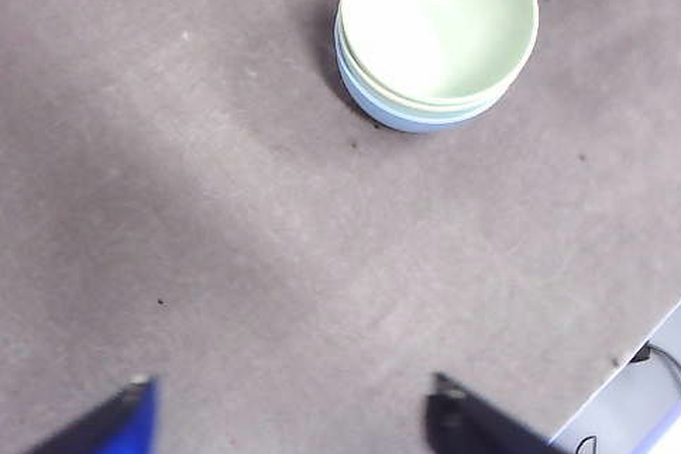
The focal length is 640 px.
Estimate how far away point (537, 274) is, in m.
0.48
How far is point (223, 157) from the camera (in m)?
0.49
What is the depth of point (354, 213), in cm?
48.6
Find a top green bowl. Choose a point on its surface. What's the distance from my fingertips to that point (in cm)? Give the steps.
Where the fingertips would meet: pixel (291, 396), depth: about 13.3 cm
Top green bowl: pixel (440, 9), depth: about 51.0 cm
Forward = object depth - fingertip depth = 51.0 - 13.3 = 37.7 cm
Right of the fingertips: about 11.8 cm
Down from the fingertips: about -23.2 cm
Straight-line distance = sqrt(forward^2 + right^2 + down^2) = sqrt(37.7^2 + 11.8^2 + (-23.2)^2) = 45.8 cm
